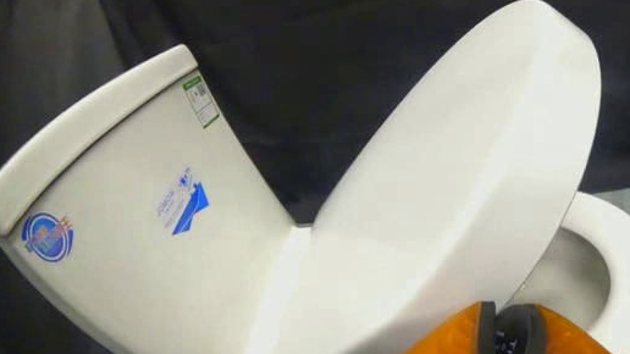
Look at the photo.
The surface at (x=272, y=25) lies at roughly 37.0 inches from the camera.
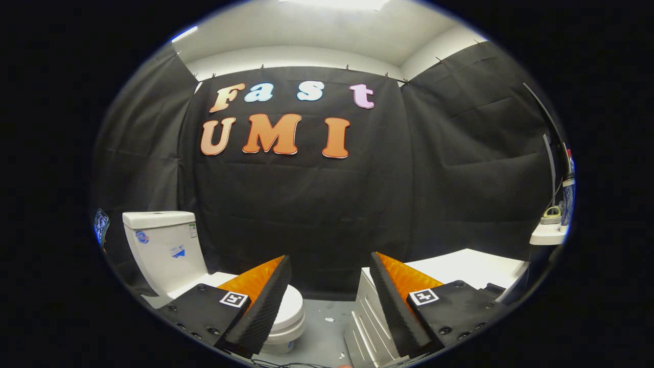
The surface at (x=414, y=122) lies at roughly 43.6 inches from the camera.
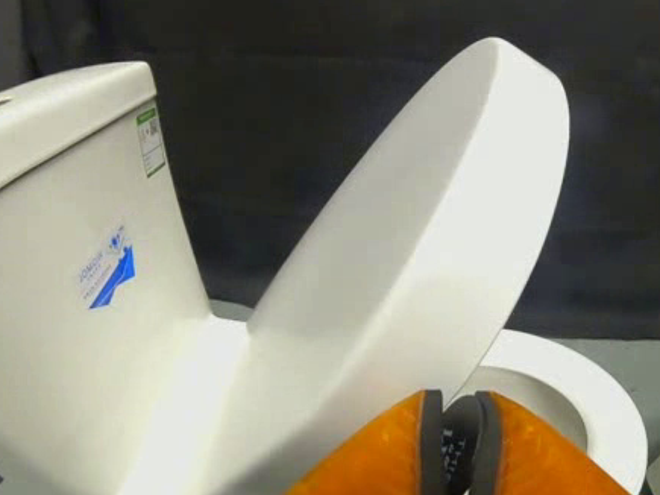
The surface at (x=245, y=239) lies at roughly 45.3 inches from the camera.
